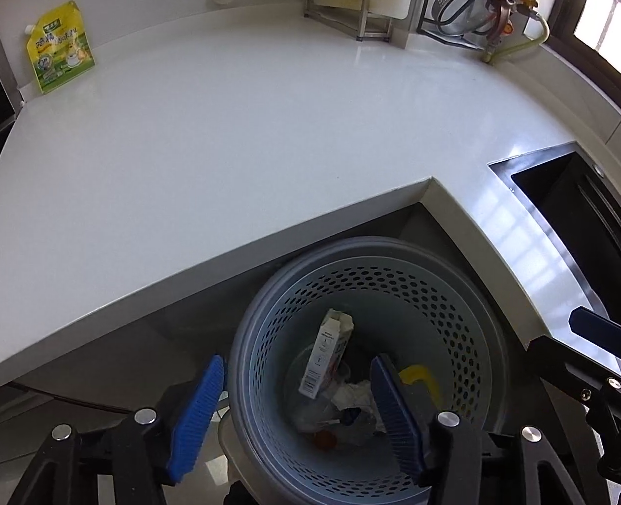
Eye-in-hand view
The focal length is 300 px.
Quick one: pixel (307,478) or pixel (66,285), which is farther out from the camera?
pixel (307,478)
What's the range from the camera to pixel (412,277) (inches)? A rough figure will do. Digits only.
13
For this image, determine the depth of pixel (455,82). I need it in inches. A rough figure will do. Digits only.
17
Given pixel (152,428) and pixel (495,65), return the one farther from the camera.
pixel (495,65)
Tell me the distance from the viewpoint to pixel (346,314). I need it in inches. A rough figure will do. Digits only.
15
